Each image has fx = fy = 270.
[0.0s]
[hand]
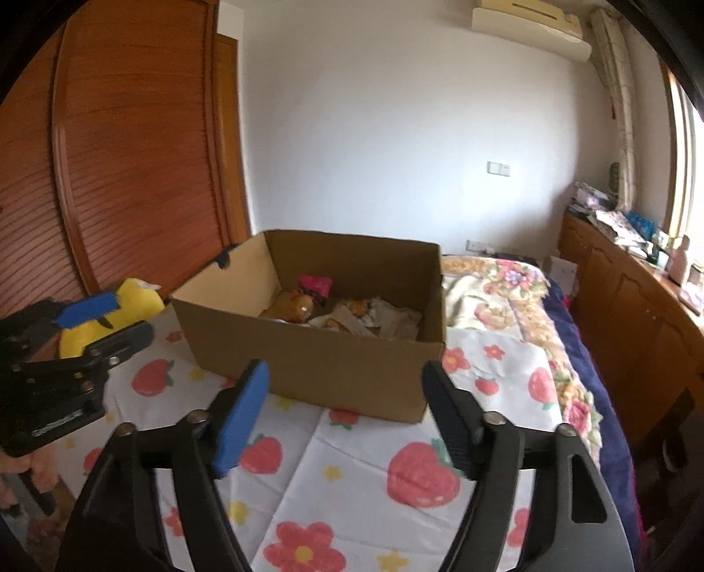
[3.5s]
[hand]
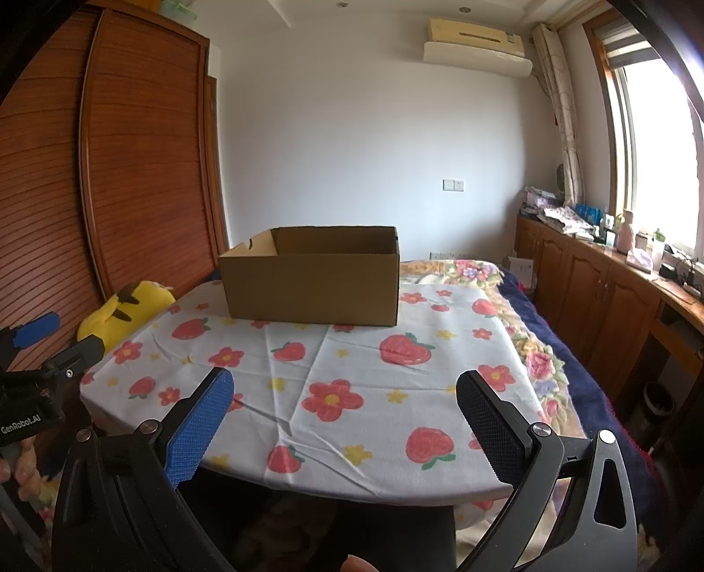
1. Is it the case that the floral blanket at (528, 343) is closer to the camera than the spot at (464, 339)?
No
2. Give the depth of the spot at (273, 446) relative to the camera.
About 0.231 m
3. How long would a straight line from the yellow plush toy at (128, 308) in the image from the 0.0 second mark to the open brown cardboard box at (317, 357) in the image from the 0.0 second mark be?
About 0.595 m
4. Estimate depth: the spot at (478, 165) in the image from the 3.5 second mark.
About 1.763 m
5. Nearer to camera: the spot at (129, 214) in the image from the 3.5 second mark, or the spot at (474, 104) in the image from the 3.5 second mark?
The spot at (129, 214) in the image from the 3.5 second mark
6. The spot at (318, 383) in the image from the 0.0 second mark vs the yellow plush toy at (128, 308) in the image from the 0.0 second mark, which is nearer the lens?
The spot at (318, 383) in the image from the 0.0 second mark
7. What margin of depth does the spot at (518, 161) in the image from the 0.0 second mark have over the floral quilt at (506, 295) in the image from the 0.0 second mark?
About 0.480 m
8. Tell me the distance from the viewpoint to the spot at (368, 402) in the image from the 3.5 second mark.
About 0.289 m
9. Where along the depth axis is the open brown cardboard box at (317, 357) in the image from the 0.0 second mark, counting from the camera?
About 0.243 m
